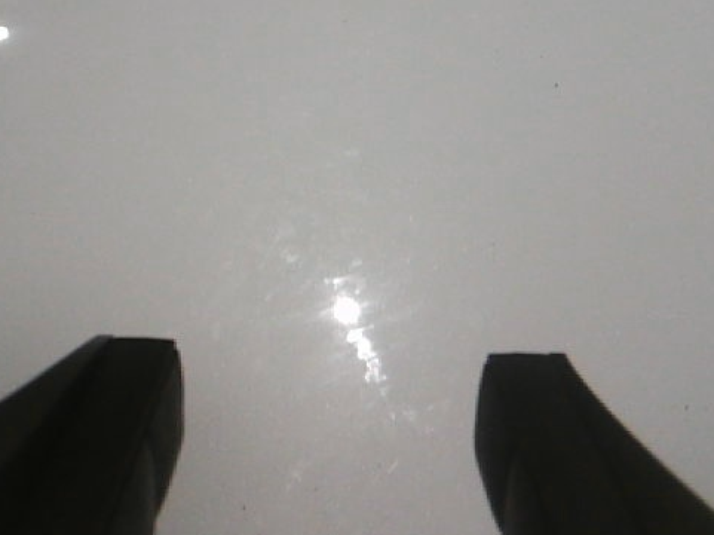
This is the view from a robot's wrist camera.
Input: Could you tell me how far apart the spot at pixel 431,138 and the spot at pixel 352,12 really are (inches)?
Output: 5.7
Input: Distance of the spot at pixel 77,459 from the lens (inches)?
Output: 3.4
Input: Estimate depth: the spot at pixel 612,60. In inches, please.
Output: 20.4
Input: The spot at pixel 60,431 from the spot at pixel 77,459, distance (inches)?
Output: 0.2
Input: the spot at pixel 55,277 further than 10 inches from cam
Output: yes
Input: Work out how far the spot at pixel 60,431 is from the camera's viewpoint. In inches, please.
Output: 3.5
